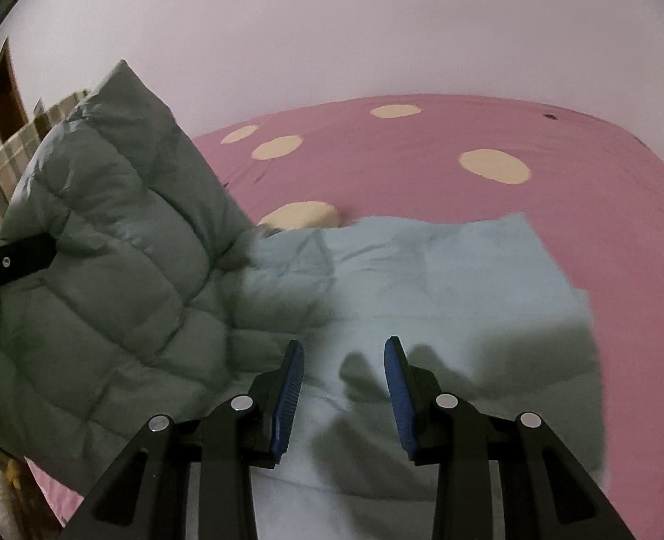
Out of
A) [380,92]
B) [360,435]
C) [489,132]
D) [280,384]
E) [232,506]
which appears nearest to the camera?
[232,506]

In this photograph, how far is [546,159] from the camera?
31.8 centimetres

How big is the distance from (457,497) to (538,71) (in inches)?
29.31

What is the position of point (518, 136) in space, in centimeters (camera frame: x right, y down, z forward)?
(31.6, -23.1, 37.4)

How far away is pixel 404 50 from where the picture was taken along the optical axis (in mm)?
470

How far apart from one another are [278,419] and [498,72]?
0.712 m

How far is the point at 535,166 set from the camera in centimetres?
30.7

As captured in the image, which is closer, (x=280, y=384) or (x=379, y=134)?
(x=280, y=384)

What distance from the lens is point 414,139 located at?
40.8 cm

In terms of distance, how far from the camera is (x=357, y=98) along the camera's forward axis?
0.583 m

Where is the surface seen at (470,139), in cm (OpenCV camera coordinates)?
(21.9, -21.0, 38.4)

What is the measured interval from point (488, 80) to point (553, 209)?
430 millimetres

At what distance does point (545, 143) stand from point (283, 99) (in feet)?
1.956

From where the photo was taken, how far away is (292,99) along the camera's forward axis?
61.7 centimetres

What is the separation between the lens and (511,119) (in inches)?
16.31

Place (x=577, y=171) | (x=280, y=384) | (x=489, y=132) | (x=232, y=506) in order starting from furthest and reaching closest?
(x=489, y=132) > (x=577, y=171) > (x=280, y=384) > (x=232, y=506)

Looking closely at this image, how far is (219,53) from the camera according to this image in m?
0.540

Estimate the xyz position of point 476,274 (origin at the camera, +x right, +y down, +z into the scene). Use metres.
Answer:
(0.103, 0.003, 0.186)

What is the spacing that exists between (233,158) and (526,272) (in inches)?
19.95

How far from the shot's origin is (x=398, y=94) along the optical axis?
552 mm

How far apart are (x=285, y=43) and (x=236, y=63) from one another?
14.3cm

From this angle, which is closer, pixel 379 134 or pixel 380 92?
pixel 379 134

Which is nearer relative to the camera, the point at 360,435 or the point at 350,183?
the point at 360,435
